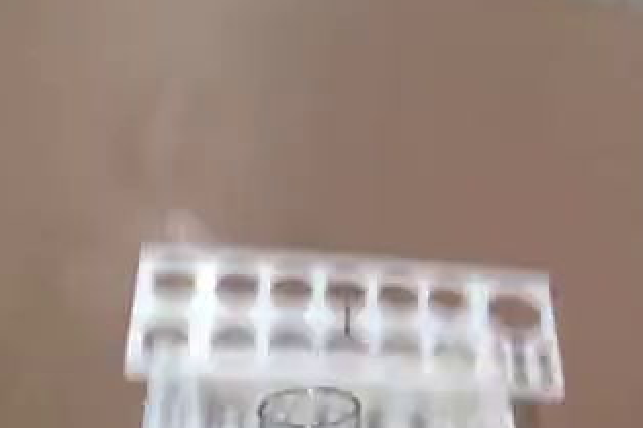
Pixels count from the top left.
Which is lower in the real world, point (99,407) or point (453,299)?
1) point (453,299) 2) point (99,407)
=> 2) point (99,407)
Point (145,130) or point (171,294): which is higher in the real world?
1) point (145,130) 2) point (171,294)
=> 2) point (171,294)
